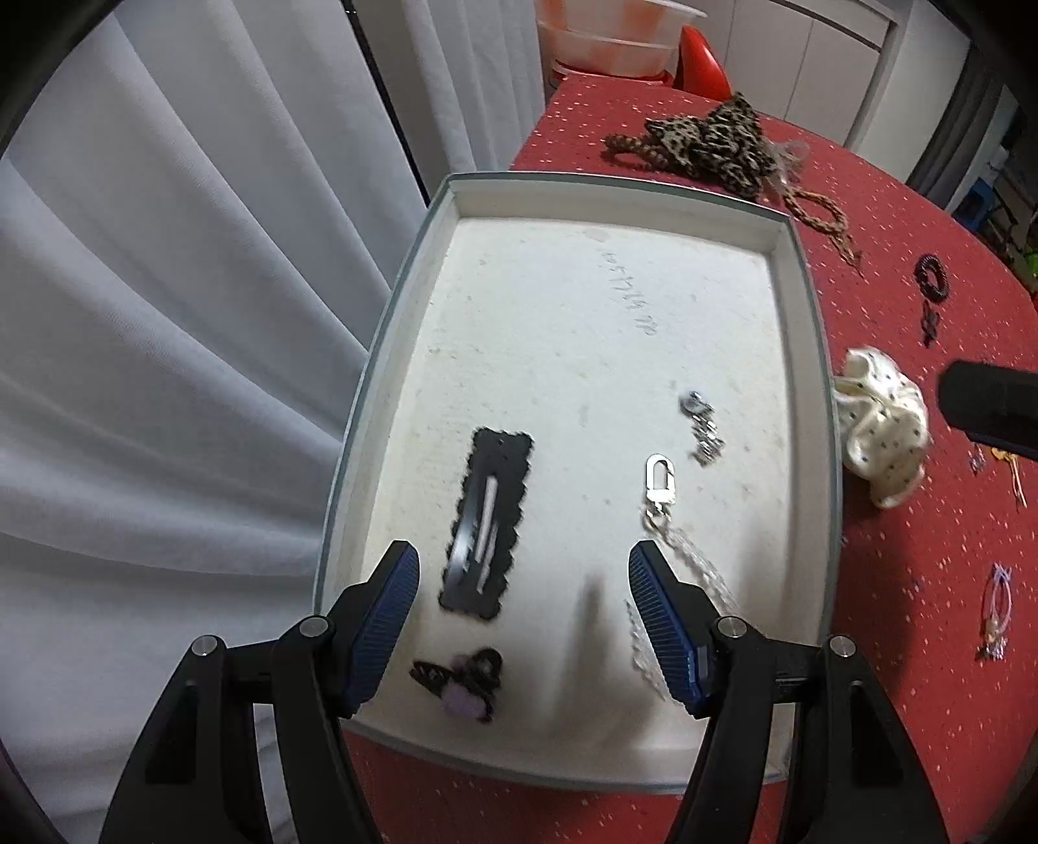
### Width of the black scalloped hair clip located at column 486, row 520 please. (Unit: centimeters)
Somewhere near 2.7 cm.

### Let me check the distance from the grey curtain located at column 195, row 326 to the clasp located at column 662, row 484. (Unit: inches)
Best guess: 12.7 in.

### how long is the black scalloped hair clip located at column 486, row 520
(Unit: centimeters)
About 8.2 cm, I think.

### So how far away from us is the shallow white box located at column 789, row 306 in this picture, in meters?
About 0.179 m from the camera.

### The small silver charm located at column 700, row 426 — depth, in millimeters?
Somewhere near 175 mm.

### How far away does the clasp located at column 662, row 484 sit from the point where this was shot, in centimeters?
The camera is 17.0 cm from the clasp located at column 662, row 484.

